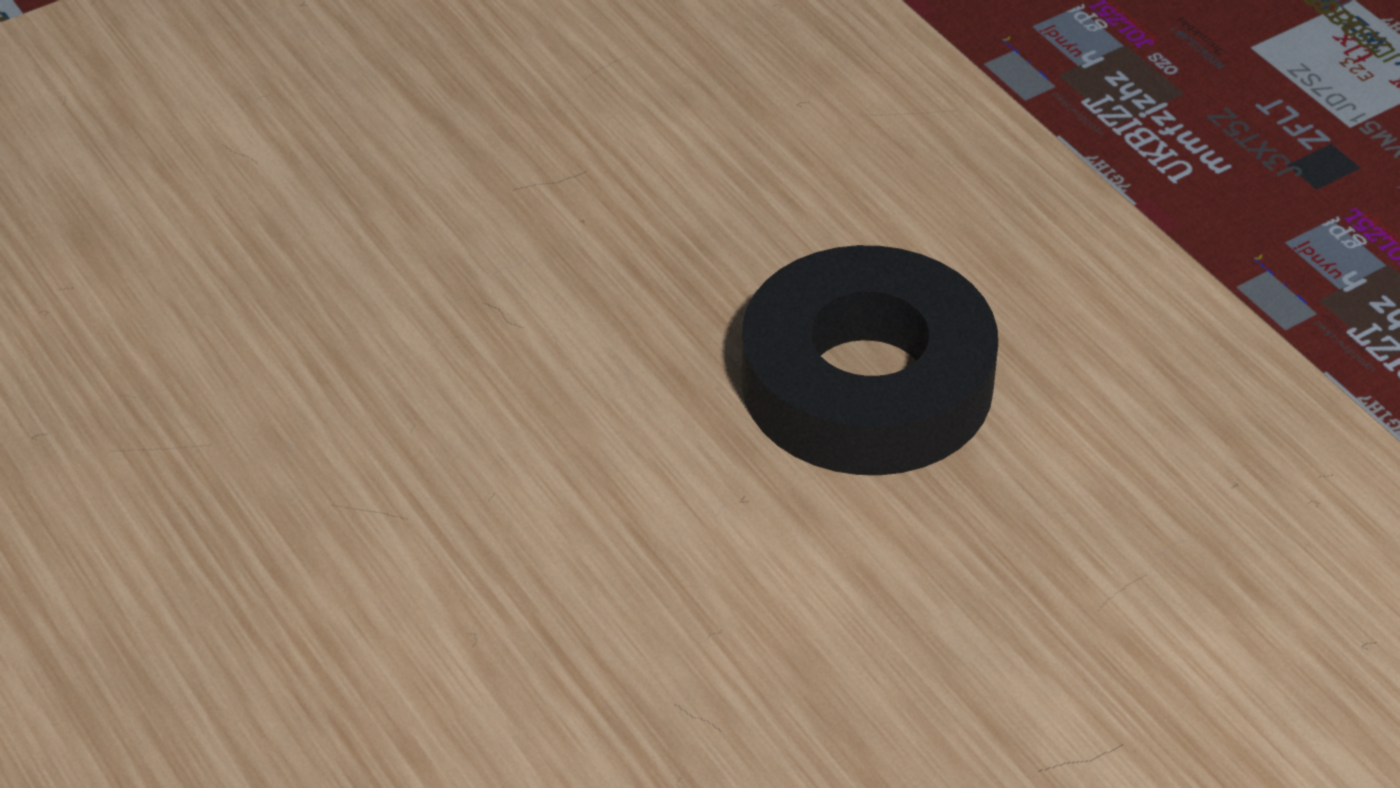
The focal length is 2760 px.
Can you estimate how far point column 856, row 429 is from point column 466, row 506 in mm? Roughly is fine. Reply in plain English.
105 millimeters or so.
Say the depth of point column 757, row 404. I need it in mm. Roughly is fine. Reply in plain English.
I'd say 741 millimeters.
What's the as-the-crow-flies distance from point column 757, row 404 to point column 214, row 739 in mm? Roughly is fine. Reply in plain English.
Roughly 170 millimeters.
Give an estimate of the distance between point column 857, row 474 and point column 1144, row 653. I need it in mm. Roughly is fine. Reply in plain English.
Approximately 92 millimeters.
How far is point column 466, row 506 from me, looking through this camera in mm? Roughly is fine. Reply in plain English.
It's about 727 millimeters away.
How far off is point column 1144, row 653 from whoever took this picture in mm? Roughly is fine. Reply in plain English.
693 millimeters or so.
